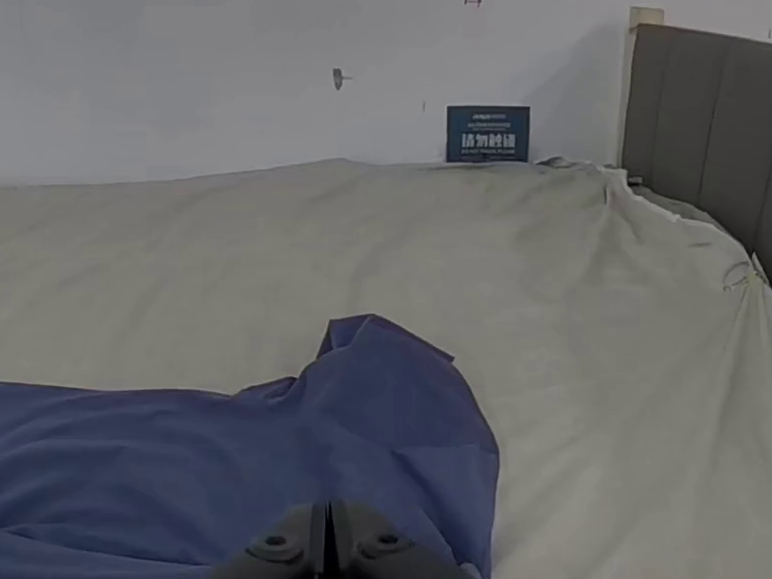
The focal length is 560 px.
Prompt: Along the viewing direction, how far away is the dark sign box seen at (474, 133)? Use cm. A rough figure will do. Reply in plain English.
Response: I'd say 115 cm.

